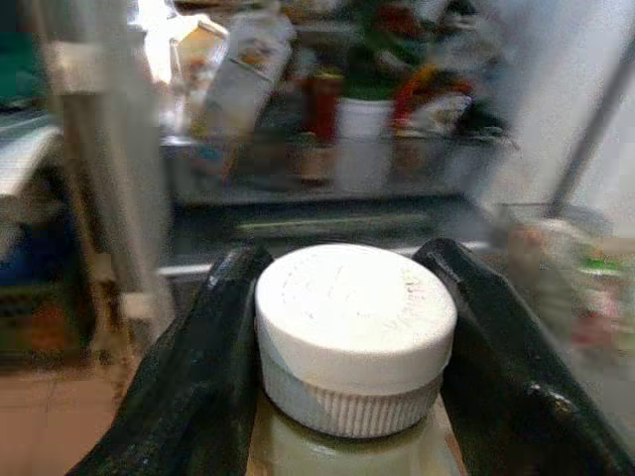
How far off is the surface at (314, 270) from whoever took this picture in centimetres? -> 7.8 centimetres, roughly.
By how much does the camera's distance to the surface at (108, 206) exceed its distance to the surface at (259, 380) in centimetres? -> About 32.0 centimetres further away.
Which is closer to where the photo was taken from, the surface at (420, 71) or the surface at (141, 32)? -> The surface at (141, 32) is closer to the camera.
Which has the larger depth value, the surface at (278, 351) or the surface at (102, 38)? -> The surface at (102, 38) is more distant.
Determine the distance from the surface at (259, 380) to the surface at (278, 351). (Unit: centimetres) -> Straight line: 1.2 centimetres.
